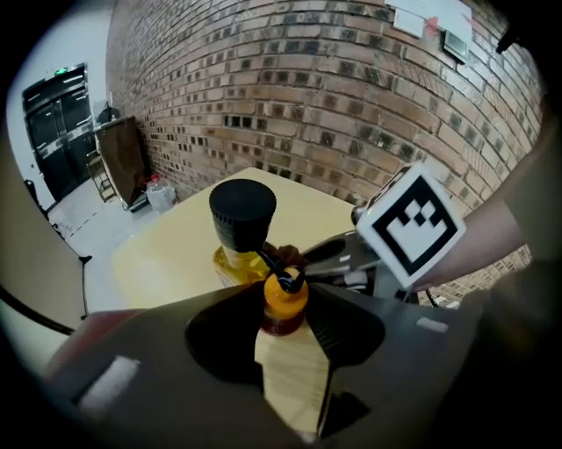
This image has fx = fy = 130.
Now determine: the light wooden table at (176, 254) or the small bottle at (286, 309), which is farther from the camera?
[1] the light wooden table
[2] the small bottle
Answer:
[1] the light wooden table
depth of the point at (164, 234) relative to the point at (291, 292), how much more
[1] 4.7 inches
[2] 6.8 inches
[3] 9.9 inches
Answer:
[2] 6.8 inches
For this photo, is the point at (262, 111) or the point at (169, 150) closer to the camera?
[1] the point at (262, 111)
[2] the point at (169, 150)
Answer:
[1] the point at (262, 111)
distance camera the point at (199, 207)
[1] 3.6 inches
[2] 13.4 inches
[3] 1.8 inches
[4] 6.9 inches
Answer:
[2] 13.4 inches
Which lies at the greater depth: the point at (277, 178) or the point at (216, 237)?
[1] the point at (277, 178)
[2] the point at (216, 237)
Answer:
[1] the point at (277, 178)
